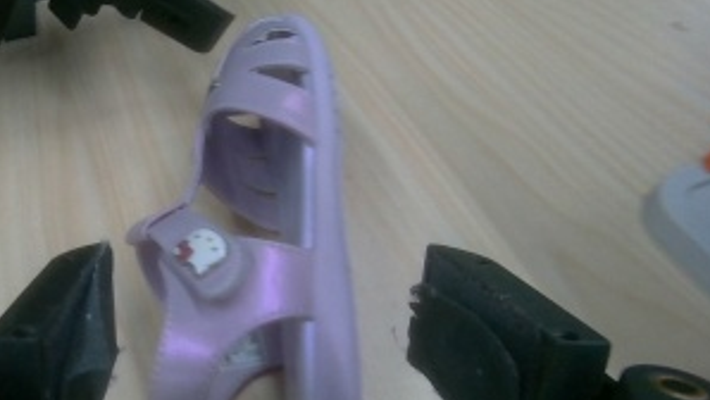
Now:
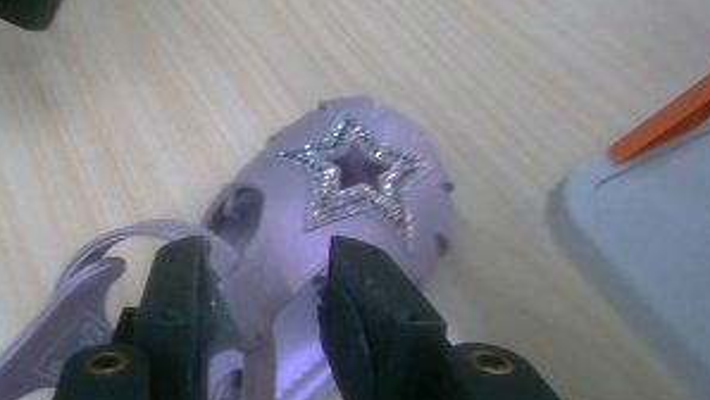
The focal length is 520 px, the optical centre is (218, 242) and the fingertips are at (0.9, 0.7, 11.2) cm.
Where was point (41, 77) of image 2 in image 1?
[194, 90]
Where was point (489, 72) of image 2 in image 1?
[585, 96]
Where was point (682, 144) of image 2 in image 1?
out of view
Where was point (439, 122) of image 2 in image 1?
[537, 135]
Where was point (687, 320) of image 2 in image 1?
out of view
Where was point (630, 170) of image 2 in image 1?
out of view
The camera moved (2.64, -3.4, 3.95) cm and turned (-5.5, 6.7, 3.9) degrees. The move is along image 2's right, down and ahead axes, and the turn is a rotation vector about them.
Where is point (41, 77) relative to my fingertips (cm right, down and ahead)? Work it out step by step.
In image 1: (194, 90)
Lens distortion: small
Without the rotation = (194, 90) rotated by (5.5, -6.7, -3.9) degrees = (118, 36)
Parallax in x = 118 - 41 = 77 px
Pixels from centre = 118 - 218 = -100 px
Depth = (focal length * move right - pixels from centre * move ahead) / parallax = (520 * 2.64 - (-100) * 3.95) / 77 = (1372.8 - (-395)) / 77 = 1767.8 / 77 = 23.0 cm
Right of the camera = (x - centre x) * depth / focal length = (41 - 218) * 23.0 / 520 = -7.8 cm
Down from the camera = (y - centre y) * depth / focal length = (77 - 242) * 23.0 / 520 = -7.3 cm
From the fingertips = (right, down, depth) - fingertips = (-7.8, -7.3, 23.0) - (0.9, 0.7, 11.2) = (-8.7, -8.0, 11.8) cm
Is that point where the fingertips would close? no
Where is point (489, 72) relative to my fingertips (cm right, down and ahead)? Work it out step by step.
In image 1: (585, 96)
Lens distortion: small
Without the rotation = (585, 96) rotated by (5.5, -6.7, -3.9) degrees = (499, 31)
Parallax in y = 31 - 72 = -41 px
Pixels from centre = 31 - 242 = -211 px
Depth = (focal length * move down - pixels from centre * move ahead) / parallax = (520 * (-3.4) - (-211) * 3.95) / (-41) = (-1768 - (-833.45)) / (-41) = -934.55 / (-41) = 22.8 cm
Right of the camera ≈ 12.0 cm
Down from the camera ≈ -7.6 cm
From the fingertips = (right, down, depth) - fingertips = (12.0, -7.6, 22.8) - (0.9, 0.7, 11.2) = (11.1, -8.3, 11.6) cm
Is that point where the fingertips would close? no
